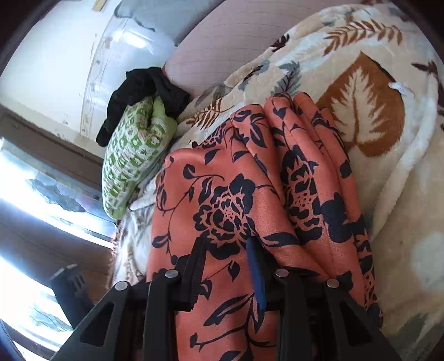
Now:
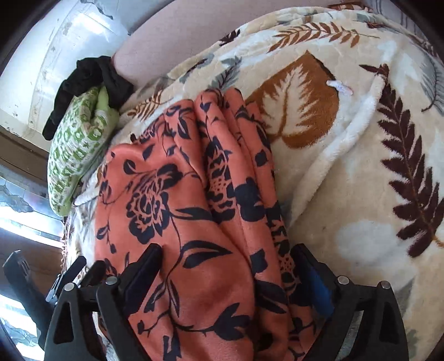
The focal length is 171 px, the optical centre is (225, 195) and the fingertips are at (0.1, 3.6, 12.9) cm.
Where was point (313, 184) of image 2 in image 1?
[393, 196]
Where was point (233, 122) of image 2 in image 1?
[311, 129]
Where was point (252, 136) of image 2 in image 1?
[334, 144]
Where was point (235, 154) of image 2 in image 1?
[320, 165]
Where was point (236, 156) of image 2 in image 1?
[321, 168]
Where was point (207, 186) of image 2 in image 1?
[289, 200]
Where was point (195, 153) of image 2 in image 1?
[272, 163]
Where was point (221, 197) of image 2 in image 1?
[307, 213]
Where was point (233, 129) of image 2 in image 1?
[312, 137]
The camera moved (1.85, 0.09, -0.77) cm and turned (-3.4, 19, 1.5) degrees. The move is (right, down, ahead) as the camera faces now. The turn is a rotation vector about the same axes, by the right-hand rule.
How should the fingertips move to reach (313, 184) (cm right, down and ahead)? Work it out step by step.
In image 1: (393, 196)
Lens distortion: too large to triangulate
Depth ≈ 11.1 cm
Right of the camera ≈ 6.3 cm
Down from the camera ≈ -0.8 cm
From the fingertips = (right, down, depth) − fingertips = (6.3, -0.8, 11.1) − (0.1, 3.6, 12.9) = (6.2, -4.4, -1.8) cm
Between the fingers? no
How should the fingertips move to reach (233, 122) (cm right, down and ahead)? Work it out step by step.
In image 1: (311, 129)
Lens distortion: too large to triangulate
Depth ≈ 13.1 cm
Right of the camera ≈ 0.7 cm
Down from the camera ≈ -6.1 cm
From the fingertips = (right, down, depth) − fingertips = (0.7, -6.1, 13.1) − (0.1, 3.6, 12.9) = (0.6, -9.7, 0.2) cm
Between the fingers? no
